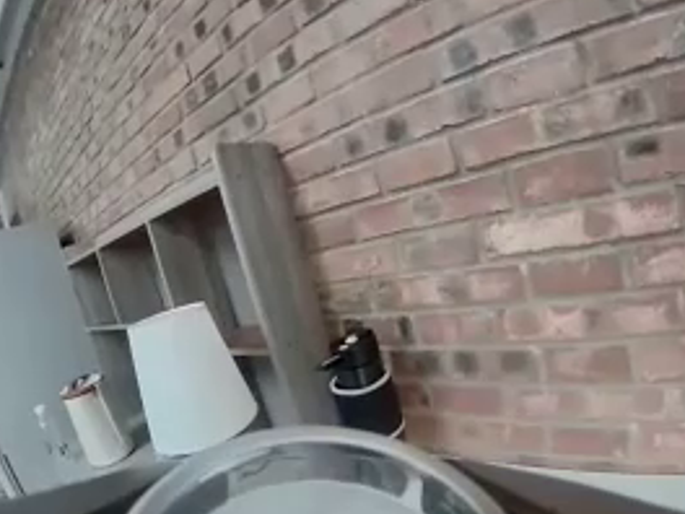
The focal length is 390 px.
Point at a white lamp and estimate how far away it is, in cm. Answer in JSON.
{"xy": [195, 401], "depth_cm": 47.9}
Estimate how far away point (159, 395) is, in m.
0.478
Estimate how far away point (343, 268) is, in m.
0.640
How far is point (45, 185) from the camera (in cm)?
166.2
